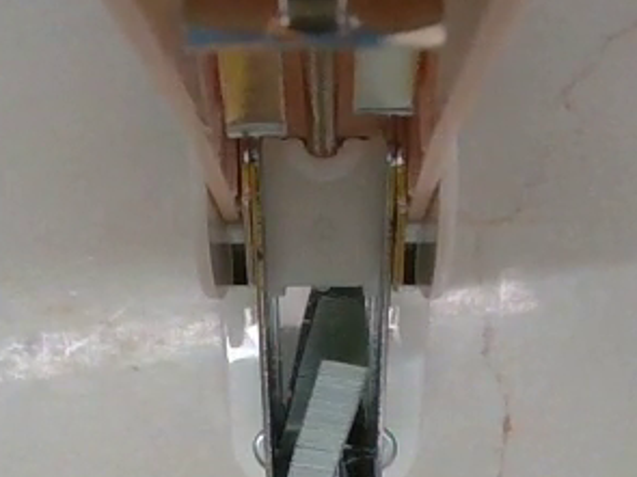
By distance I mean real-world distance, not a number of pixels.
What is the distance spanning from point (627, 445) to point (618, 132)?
51 millimetres

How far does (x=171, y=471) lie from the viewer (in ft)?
0.432

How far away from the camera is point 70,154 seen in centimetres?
11.0

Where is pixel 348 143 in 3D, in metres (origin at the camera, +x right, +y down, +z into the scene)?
(0.003, -0.010, 0.090)

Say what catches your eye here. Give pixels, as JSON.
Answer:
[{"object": "pink-and-white stapler", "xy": [318, 74]}]

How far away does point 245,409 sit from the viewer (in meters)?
0.126

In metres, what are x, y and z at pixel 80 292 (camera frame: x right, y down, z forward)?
(-0.033, 0.008, 0.118)

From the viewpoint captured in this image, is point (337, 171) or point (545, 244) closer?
point (337, 171)

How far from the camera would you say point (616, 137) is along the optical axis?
0.108 metres

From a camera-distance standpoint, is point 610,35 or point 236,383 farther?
point 236,383

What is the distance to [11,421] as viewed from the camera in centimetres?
12.8

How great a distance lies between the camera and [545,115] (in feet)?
0.352

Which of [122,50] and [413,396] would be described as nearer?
[122,50]

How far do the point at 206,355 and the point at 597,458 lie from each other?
0.062 metres

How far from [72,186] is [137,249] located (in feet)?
0.039

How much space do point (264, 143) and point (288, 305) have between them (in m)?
0.022

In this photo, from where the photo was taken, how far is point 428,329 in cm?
12.0

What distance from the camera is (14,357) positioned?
0.123 meters
